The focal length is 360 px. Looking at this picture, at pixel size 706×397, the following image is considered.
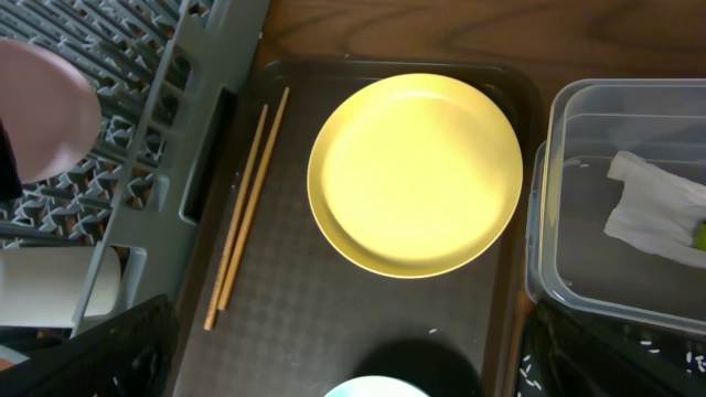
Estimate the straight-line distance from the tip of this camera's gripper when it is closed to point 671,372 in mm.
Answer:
65

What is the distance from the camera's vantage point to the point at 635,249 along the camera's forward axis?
0.857ft

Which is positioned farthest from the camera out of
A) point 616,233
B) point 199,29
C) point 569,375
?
point 199,29

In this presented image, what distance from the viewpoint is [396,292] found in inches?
12.12

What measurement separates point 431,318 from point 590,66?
0.843 ft

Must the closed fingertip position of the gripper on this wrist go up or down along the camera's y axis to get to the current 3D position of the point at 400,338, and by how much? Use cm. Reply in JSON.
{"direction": "down", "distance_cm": 8.3}

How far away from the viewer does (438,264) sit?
0.982ft

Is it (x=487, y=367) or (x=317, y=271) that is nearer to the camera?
(x=487, y=367)

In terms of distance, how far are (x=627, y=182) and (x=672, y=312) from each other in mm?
94

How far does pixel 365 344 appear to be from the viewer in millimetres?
305

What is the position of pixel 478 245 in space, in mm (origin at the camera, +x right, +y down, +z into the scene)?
(105, 39, 291)

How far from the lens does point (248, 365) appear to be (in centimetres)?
33.1

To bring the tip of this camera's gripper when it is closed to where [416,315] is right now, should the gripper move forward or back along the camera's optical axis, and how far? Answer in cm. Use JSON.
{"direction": "forward", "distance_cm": 20.4}

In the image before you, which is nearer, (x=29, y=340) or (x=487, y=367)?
(x=487, y=367)

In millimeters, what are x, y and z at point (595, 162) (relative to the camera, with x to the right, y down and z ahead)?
(194, -27, 280)

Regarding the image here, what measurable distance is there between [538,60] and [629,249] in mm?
178

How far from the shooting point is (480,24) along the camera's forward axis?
348 millimetres

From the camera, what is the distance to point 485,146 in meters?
0.314

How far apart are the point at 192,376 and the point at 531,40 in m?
0.453

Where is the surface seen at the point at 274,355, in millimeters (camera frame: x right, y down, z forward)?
(-69, 145, 327)

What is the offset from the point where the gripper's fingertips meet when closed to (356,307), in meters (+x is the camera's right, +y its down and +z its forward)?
(0.007, 0.062, 0.220)

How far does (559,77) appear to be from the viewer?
1.032 ft

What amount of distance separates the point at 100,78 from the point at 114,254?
28.0 cm

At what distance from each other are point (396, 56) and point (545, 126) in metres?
0.158

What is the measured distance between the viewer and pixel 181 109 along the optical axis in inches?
13.48

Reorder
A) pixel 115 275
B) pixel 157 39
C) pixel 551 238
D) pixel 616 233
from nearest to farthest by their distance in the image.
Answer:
pixel 551 238, pixel 616 233, pixel 115 275, pixel 157 39

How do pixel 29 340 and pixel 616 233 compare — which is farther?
pixel 29 340
